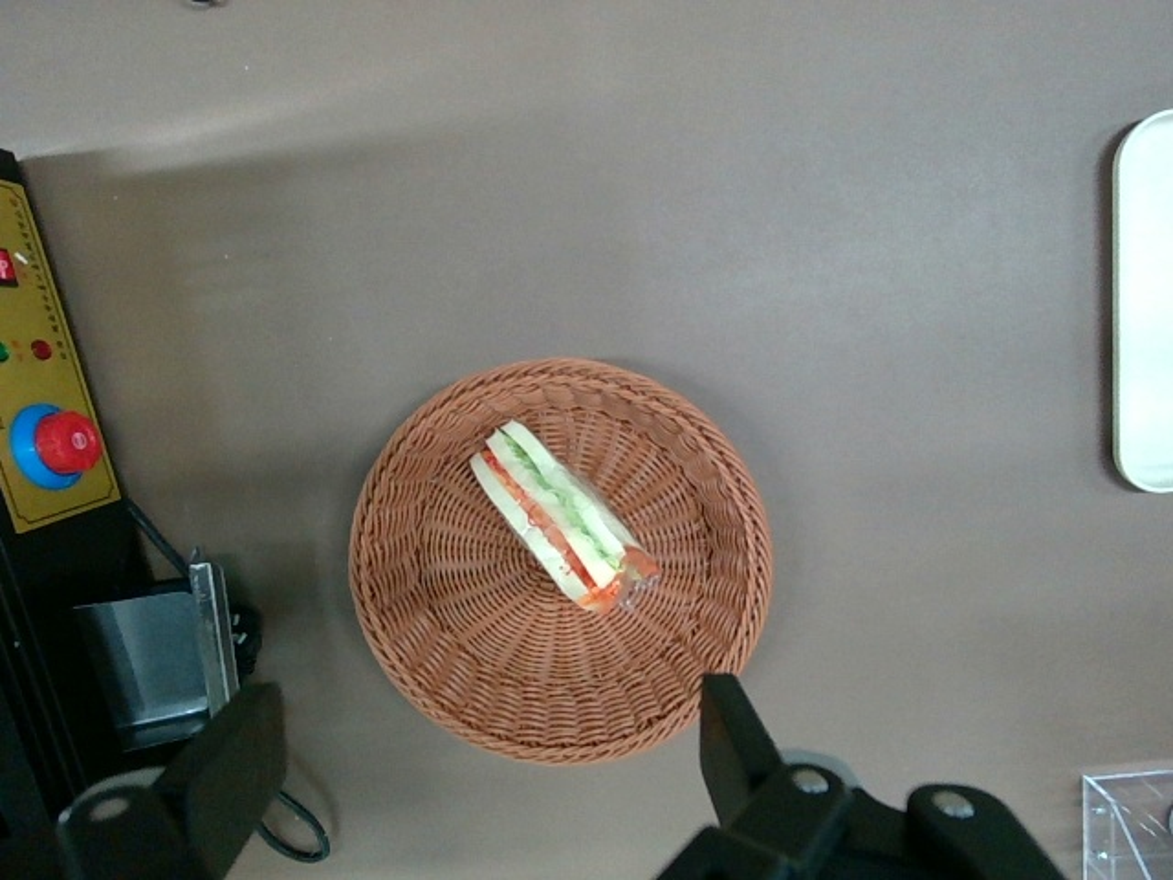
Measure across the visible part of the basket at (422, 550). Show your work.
True span ≈ 29.3 cm
Edge pixels: (414, 705), (704, 415)
Span in the image = √((704 − 414)² + (705 − 415)²) = 410 px
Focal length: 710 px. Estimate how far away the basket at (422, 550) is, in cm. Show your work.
Distance = focal length × true span / span in the image = 710 × 29.3 / 410 = 50.7 cm
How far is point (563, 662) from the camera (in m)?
0.546
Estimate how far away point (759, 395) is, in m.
0.524
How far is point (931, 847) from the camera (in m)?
0.097
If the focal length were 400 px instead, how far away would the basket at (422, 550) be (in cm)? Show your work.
Distance = focal length × true span / span in the image = 400 × 29.3 / 410 = 28.6 cm
